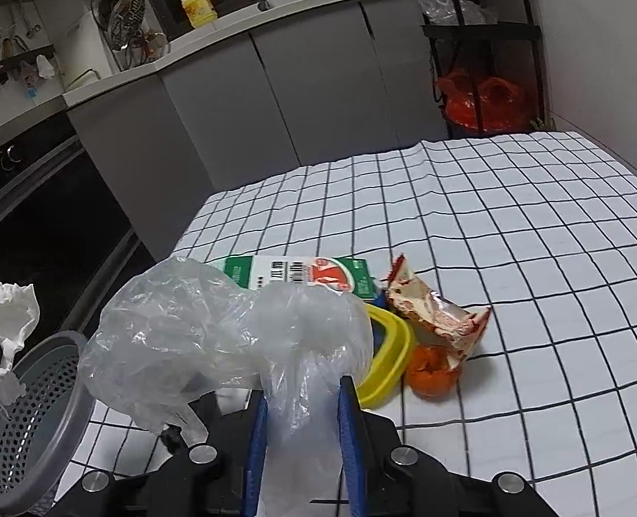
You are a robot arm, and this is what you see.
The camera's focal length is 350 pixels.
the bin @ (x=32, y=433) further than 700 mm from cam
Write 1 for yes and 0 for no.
0

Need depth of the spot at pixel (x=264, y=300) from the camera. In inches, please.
5.0 in

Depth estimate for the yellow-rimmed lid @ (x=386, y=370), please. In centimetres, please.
20.8 cm

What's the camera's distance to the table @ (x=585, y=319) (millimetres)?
210 mm

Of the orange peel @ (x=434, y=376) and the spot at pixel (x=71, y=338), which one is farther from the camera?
The spot at pixel (x=71, y=338)

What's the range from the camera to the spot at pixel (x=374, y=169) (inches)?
19.8 in

